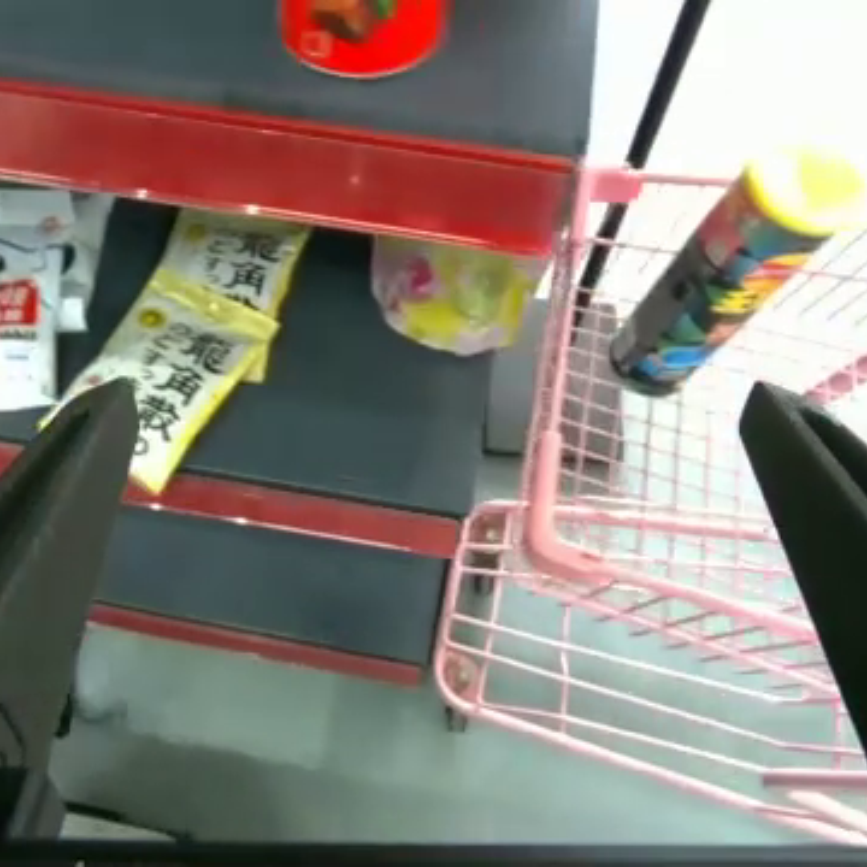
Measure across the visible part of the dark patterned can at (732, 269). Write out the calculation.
Physical span ~ 6.4 cm
Edges: (697, 230), (763, 303)
Apparent span = sqrt((763 - 697)**2 + (303 - 230)**2) = 98 px
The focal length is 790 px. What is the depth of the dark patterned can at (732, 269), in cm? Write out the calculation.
Distance from the camera = focal length * physical span / apparent span = 790 * 6.4 / 98 = 51.6 cm
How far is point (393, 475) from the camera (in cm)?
68.0
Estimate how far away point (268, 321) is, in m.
0.715
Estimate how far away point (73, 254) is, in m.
0.734
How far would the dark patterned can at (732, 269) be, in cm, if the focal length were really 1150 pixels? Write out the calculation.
Distance from the camera = focal length * physical span / apparent span = 1150 * 6.4 / 98 = 75.1 cm
